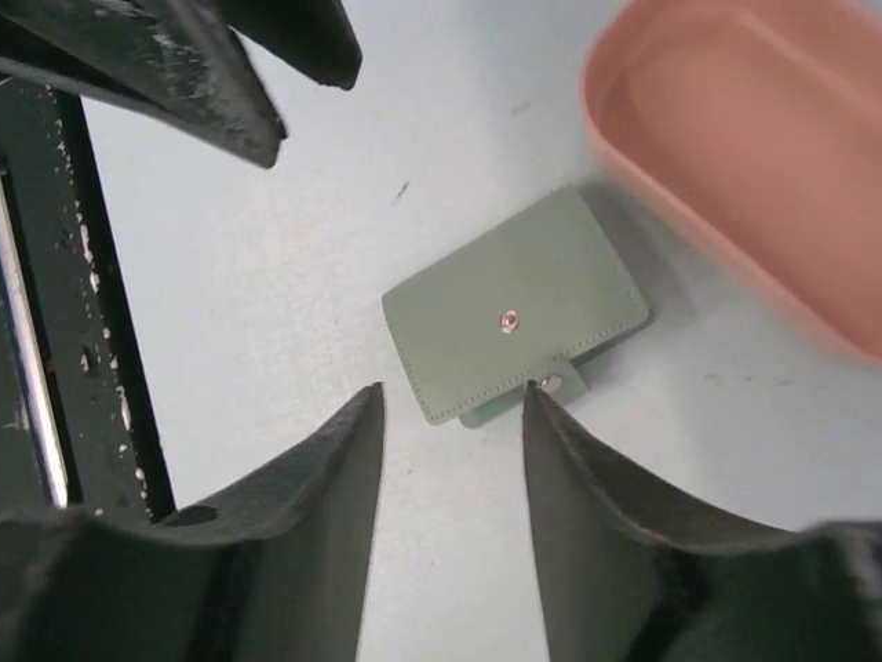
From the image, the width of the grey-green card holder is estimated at 0.105 m.
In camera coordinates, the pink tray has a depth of 0.259 m.
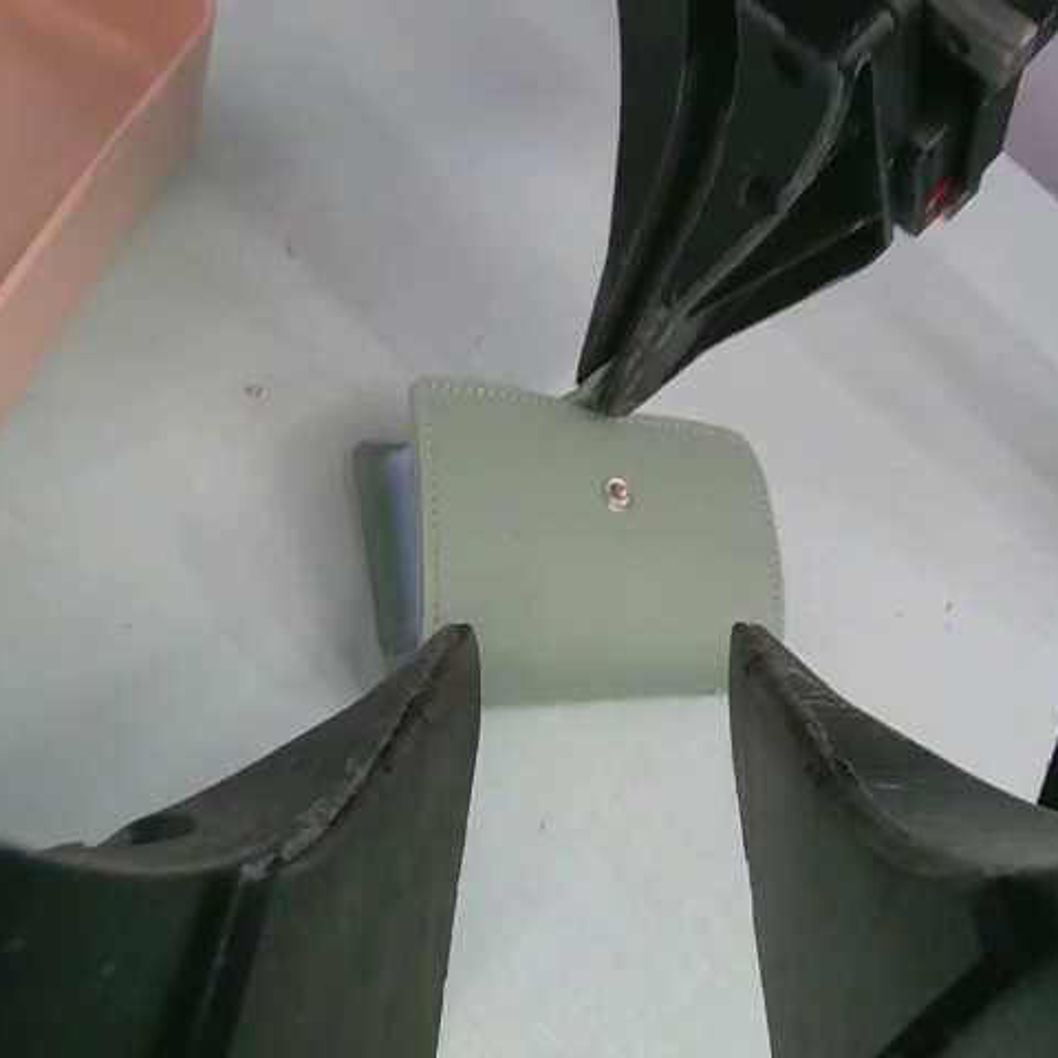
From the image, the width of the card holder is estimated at 0.074 m.
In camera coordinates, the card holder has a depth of 0.226 m.
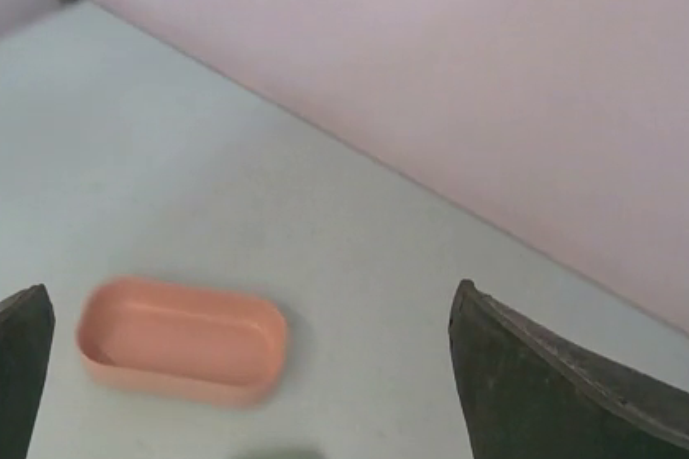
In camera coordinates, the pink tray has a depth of 0.679 m.
